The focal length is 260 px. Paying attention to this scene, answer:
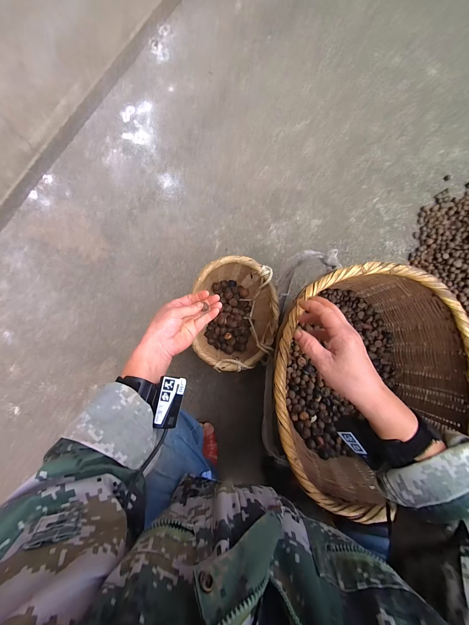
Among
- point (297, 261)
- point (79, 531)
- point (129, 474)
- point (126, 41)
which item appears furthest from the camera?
point (126, 41)

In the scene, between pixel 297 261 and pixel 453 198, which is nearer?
pixel 297 261

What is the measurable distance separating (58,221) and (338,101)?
0.93m

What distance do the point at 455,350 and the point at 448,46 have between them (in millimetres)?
1005

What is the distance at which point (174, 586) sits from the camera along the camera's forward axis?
20.6cm

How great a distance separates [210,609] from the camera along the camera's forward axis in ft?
0.58

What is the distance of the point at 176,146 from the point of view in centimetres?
78.1

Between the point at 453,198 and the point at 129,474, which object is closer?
the point at 129,474

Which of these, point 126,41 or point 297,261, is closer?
point 297,261

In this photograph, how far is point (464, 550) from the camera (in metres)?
0.24

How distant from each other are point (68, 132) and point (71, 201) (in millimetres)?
202

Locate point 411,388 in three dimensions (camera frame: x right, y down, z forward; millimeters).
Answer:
(394, 170, 573)

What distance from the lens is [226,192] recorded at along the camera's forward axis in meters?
0.78

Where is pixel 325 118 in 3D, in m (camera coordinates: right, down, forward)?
(0.280, -0.597, 0.792)

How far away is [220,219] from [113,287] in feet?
1.22

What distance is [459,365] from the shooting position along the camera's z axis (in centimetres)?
47.0

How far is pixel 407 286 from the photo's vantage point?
0.50 metres

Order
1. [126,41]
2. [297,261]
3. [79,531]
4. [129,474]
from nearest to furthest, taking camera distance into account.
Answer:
[79,531], [129,474], [297,261], [126,41]

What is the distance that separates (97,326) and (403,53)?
126.6 centimetres

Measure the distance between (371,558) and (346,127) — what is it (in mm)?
995

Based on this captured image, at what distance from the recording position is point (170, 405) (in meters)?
0.36

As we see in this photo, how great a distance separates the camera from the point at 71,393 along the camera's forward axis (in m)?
0.74

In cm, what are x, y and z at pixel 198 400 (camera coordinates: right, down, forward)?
(-10.3, 25.3, 74.0)
